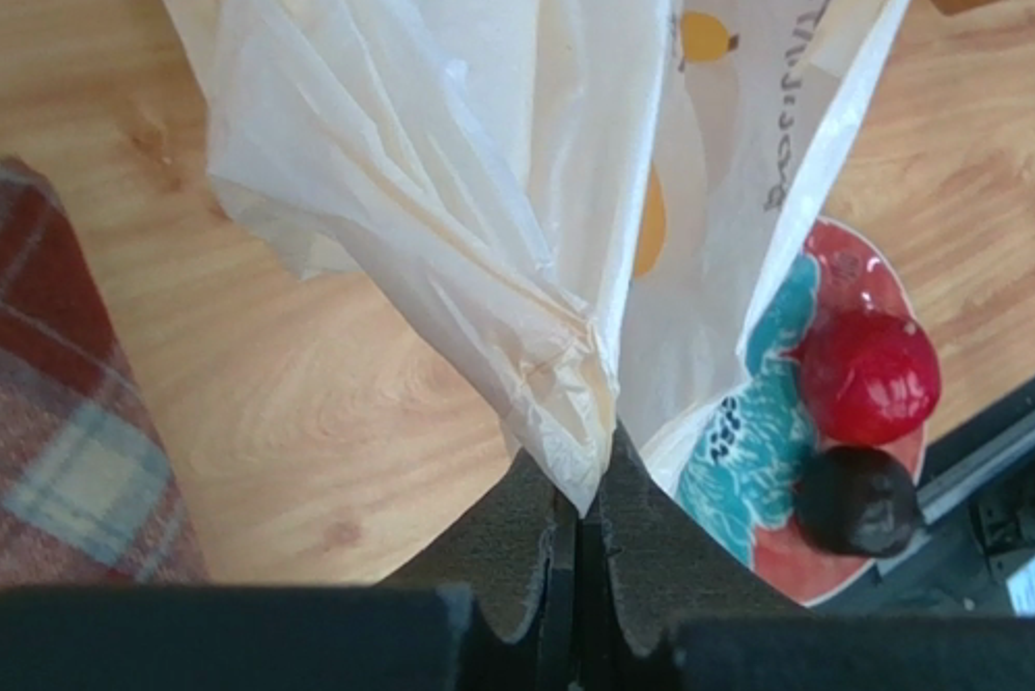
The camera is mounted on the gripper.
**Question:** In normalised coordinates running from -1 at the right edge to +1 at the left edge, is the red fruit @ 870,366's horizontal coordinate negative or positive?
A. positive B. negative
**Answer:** B. negative

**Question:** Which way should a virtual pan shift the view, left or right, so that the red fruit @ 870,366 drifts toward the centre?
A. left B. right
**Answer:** B. right

